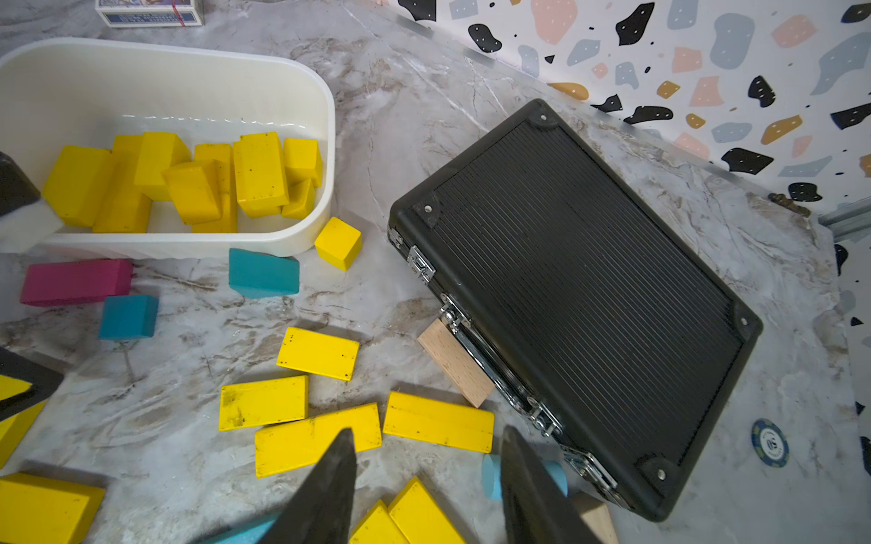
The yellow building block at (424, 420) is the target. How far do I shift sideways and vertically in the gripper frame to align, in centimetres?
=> Left by 0.5 cm and down by 12.5 cm.
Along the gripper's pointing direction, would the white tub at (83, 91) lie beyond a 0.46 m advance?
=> Nope.
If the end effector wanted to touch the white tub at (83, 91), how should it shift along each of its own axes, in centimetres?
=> Left by 29.9 cm, up by 9.9 cm and forward by 23.2 cm.
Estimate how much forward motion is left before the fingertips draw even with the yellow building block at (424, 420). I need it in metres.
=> 0.109 m.
